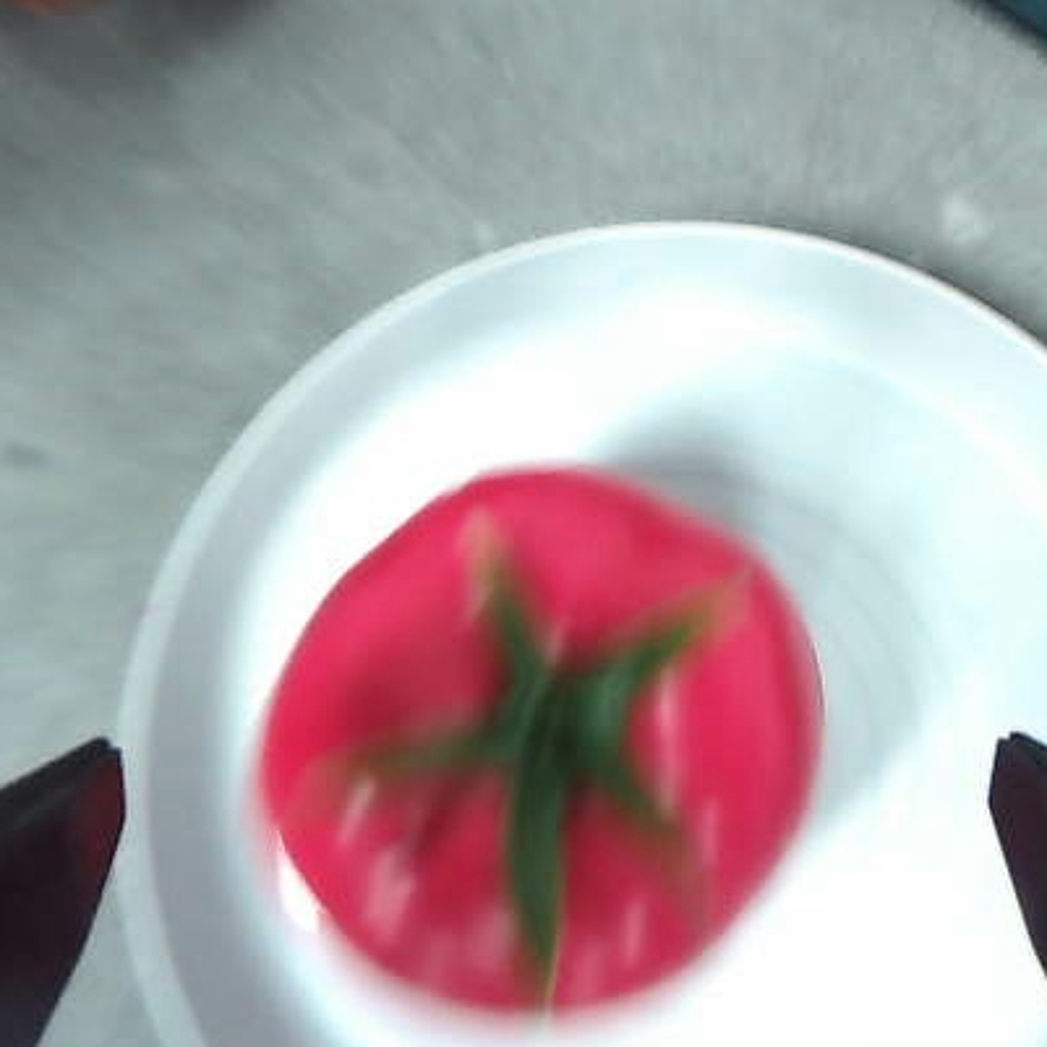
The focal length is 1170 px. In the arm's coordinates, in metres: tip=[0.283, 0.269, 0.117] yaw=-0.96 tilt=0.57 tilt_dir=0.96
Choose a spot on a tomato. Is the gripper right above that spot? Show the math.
Tomato: at (544, 737)
Where the gripper would land: (607, 760)
Gap right in the image ≈ -0.008 m
Gap up in the image ≈ 0.003 m
Image right, in the arm's axes = (cos(yaw), sin(yaw)) = (cos(-0.96), sin(-0.96)) = (0.574, -0.819)
Image up, in the arm's axes = (-sin(yaw), cos(yaw)) = (0.819, 0.574)
Move = gap right * image right + gap up * image up = -0.008 * (0.574, -0.819) + 0.003 * (0.819, 0.574) = (-0.002, 0.008) m
Target = tip + move = (0.283, 0.269) + (-0.002, 0.008) = (0.281, 0.277) m
Distance to move = sqrt((-0.002)^2 + 0.008^2) = 0.008 m
Lined up (within 0.02 m)? 0.008 < 0.02, so yes
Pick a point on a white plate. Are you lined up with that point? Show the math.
White plate: at (996, 567)
Where the gripper would land: (607, 760)
Gap right in the image ≈ 0.056 m
Gap up in the image ≈ 0.030 m
Image right, in the arm's axes = (cos(yaw), sin(yaw)) = (cos(-0.96), sin(-0.96)) = (0.574, -0.819)
Image up, in the arm's axes = (-sin(yaw), cos(yaw)) = (0.819, 0.574)
Move = gap right * image right + gap up * image up = 0.056 * (0.574, -0.819) + 0.030 * (0.819, 0.574) = (0.057, -0.029) m
Target = tip + move = (0.283, 0.269) + (0.057, -0.029) = (0.340, 0.240) m
Distance to move = sqrt(0.057^2 + (-0.029)^2) = 0.064 m
Lined up (within 0.02 m)? 0.064 >= 0.02, so no
